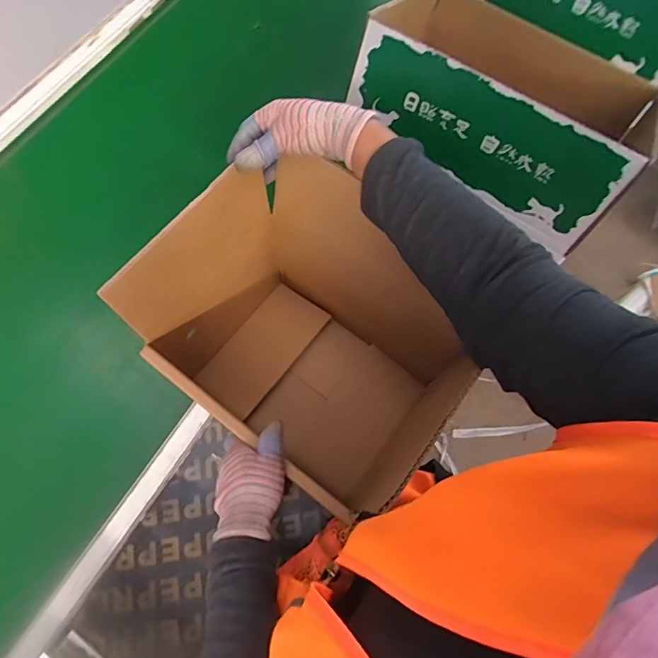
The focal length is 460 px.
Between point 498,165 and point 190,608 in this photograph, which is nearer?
point 498,165

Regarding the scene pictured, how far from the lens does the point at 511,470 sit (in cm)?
26.4

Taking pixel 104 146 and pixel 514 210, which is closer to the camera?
pixel 514 210

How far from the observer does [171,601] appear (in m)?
0.54

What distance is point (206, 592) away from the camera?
0.55 m

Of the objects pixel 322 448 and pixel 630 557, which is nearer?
pixel 630 557

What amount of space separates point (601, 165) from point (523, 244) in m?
0.11

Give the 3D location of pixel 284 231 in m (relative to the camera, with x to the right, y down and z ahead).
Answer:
(-0.052, -0.116, 0.537)

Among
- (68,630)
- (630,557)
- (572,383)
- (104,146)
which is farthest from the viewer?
(104,146)

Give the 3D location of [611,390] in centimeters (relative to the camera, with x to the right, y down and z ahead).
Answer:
(17.9, 3.9, 28.9)

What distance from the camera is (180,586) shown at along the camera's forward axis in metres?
0.55

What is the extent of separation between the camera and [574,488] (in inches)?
9.15

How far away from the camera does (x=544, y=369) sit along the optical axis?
321 mm

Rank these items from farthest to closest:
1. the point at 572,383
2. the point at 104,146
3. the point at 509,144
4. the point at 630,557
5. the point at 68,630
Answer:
the point at 104,146, the point at 68,630, the point at 509,144, the point at 572,383, the point at 630,557

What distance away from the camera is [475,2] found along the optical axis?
1.583 feet

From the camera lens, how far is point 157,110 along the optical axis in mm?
702

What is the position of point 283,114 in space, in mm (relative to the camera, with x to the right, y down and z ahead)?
(-42, -195, 416)

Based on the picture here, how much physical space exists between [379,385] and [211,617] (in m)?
0.35

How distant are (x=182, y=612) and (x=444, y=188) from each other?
21.73 inches

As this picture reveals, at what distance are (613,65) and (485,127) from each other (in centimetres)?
12.6

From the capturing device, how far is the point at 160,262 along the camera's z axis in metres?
0.41

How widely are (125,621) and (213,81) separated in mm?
743

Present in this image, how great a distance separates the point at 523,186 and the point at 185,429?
0.51 metres
